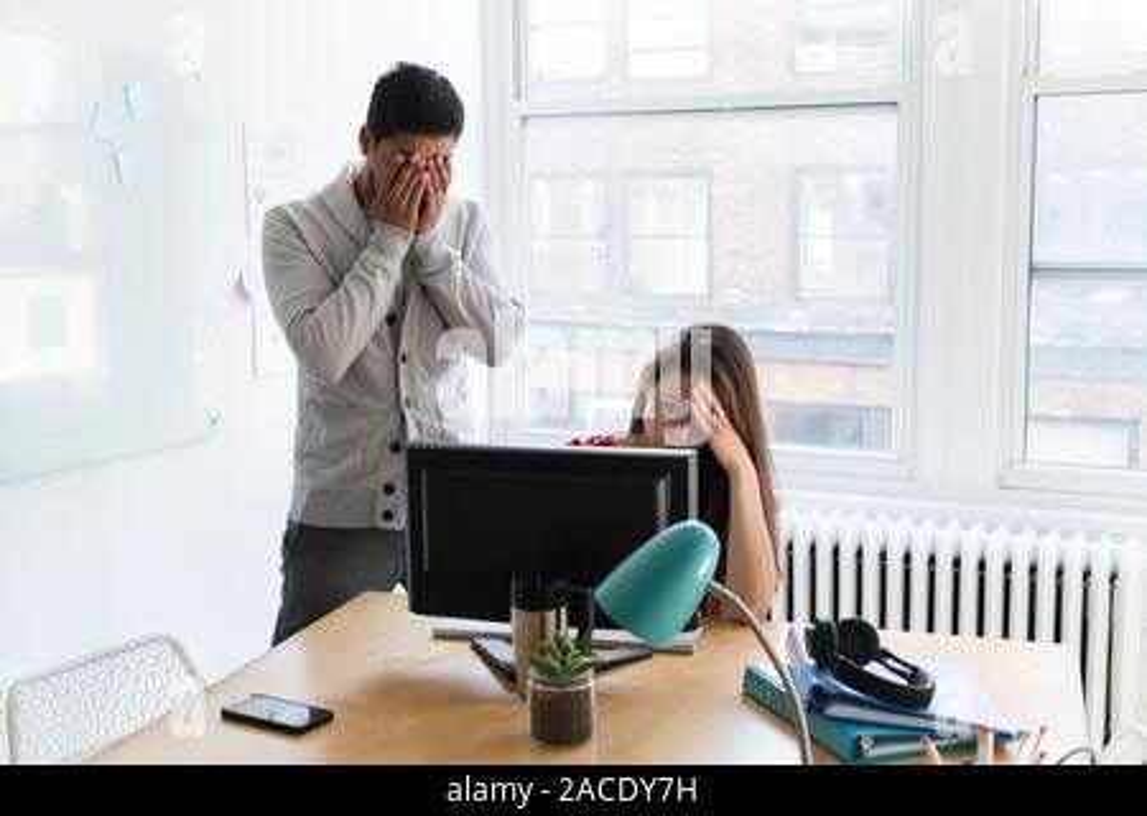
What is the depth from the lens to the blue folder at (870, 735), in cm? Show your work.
Opposite edges: (748, 665), (951, 751)
Actual span across the view ≈ 25.7 cm
Span in pixels = sqrt((951 - 748)^2 + (751 - 665)^2) = 220 px
Focal length ≈ 1290 px
Distance = focal length * actual span / span in pixels = 1290 * 25.7 / 220 = 150.7 cm
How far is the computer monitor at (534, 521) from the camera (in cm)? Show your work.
Opposite edges: (407, 508), (697, 518)
Actual span across the view ≈ 40.0 cm
Span in pixels = sqrt((697 - 407)^2 + (518 - 508)^2) = 290 px
Distance = focal length * actual span / span in pixels = 1290 * 40.0 / 290 = 177.9 cm
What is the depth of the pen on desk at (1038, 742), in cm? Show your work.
Opposite edges: (1041, 725), (1039, 764)
Actual span across the view ≈ 4.7 cm
Span in pixels = sqrt((1041 - 1039)^2 + (764 - 725)^2) = 39 px
Distance = focal length * actual span / span in pixels = 1290 * 4.7 / 39 = 155.5 cm
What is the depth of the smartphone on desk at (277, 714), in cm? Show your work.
Opposite edges: (225, 705), (323, 726)
Actual span across the view ≈ 12.9 cm
Span in pixels = sqrt((323 - 225)^2 + (726 - 705)^2) = 100 px
Distance = focal length * actual span / span in pixels = 1290 * 12.9 / 100 = 166.4 cm
